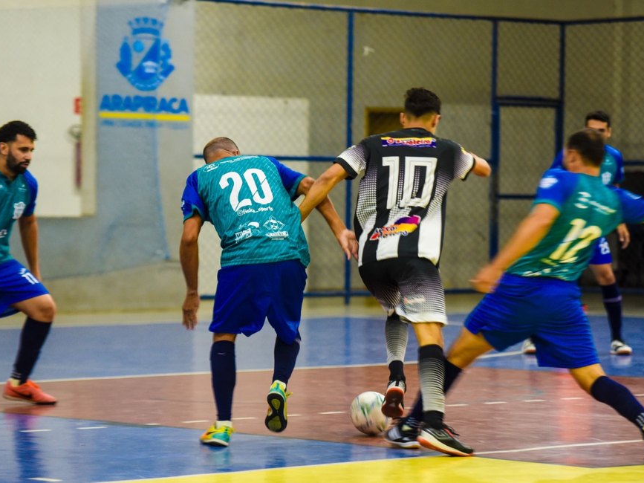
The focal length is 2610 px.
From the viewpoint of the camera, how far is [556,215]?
12.8 meters

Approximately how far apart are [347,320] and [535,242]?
18.0 metres

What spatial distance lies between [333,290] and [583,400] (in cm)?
2164

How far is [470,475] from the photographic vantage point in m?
12.1

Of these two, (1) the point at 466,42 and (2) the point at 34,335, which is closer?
(2) the point at 34,335

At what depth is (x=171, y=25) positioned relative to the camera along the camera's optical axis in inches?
1304

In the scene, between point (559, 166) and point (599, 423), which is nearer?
point (599, 423)

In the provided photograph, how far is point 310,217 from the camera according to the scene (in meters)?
38.6

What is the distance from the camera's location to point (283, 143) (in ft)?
124

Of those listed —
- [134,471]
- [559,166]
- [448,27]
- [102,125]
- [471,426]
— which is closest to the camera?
[134,471]

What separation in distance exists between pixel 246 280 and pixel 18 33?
697 inches

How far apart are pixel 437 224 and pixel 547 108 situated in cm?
2801

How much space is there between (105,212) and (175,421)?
676 inches

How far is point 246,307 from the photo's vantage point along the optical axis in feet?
46.1

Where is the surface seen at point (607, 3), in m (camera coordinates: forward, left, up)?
(42.06, -4.60, 3.84)

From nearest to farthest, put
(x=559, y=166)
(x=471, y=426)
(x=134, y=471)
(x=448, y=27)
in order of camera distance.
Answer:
(x=134, y=471), (x=471, y=426), (x=559, y=166), (x=448, y=27)

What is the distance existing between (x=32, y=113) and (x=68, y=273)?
2112mm

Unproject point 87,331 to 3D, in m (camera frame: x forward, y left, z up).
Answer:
(27.78, 2.50, -0.95)

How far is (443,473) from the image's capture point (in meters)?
12.2

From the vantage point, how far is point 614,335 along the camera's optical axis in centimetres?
2333

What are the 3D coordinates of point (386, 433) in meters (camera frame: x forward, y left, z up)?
(14.12, -0.35, -1.04)

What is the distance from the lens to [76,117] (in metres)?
31.9

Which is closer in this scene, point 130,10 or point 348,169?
point 348,169
